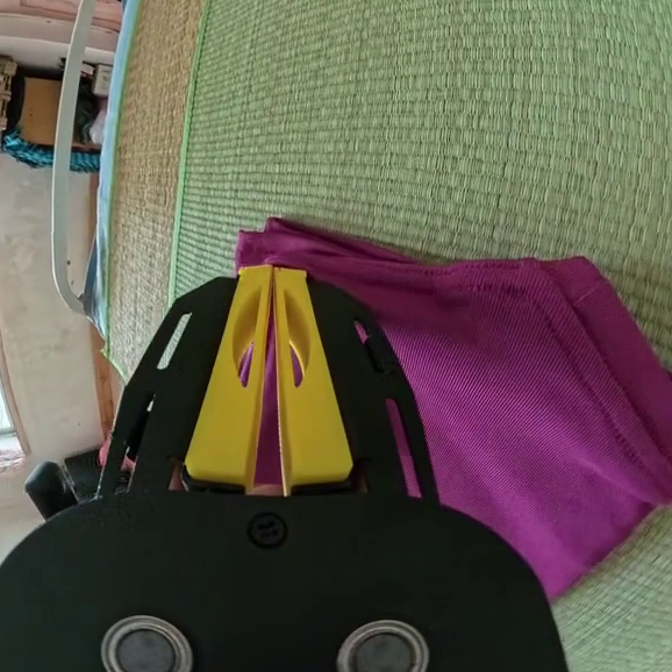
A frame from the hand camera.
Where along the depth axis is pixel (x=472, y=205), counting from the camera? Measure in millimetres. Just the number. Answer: 109
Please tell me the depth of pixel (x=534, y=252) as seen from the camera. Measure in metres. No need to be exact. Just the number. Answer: 0.10
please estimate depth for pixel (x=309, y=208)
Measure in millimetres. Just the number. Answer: 154
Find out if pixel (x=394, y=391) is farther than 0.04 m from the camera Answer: yes
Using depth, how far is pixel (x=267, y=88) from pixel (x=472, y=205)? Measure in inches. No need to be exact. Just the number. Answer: 5
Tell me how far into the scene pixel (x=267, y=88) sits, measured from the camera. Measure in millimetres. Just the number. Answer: 149
